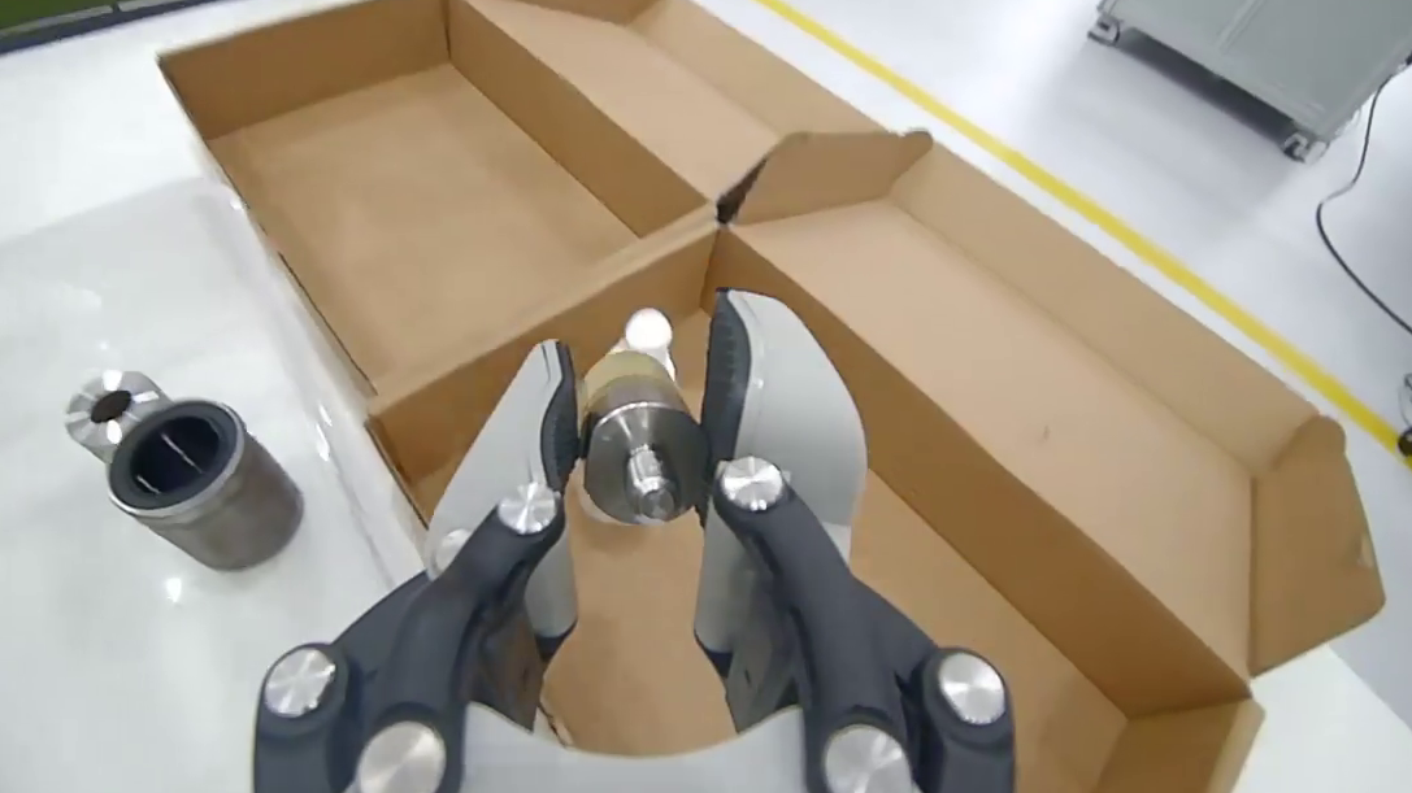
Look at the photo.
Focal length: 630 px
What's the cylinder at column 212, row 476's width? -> About 53 mm.
